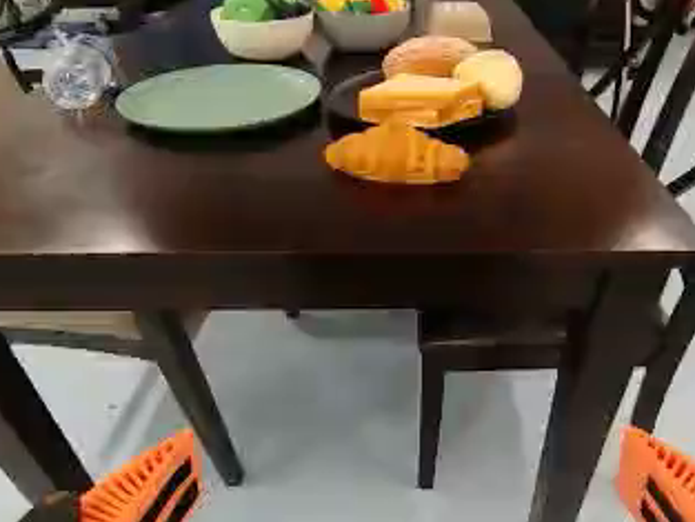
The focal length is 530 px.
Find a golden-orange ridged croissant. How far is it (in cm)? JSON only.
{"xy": [391, 152], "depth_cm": 50.1}
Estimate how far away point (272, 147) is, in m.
0.580
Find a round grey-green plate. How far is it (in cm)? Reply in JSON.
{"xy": [203, 96], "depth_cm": 68.7}
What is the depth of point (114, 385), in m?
1.238
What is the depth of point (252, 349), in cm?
132.2
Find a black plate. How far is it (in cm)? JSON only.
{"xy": [340, 105], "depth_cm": 64.5}
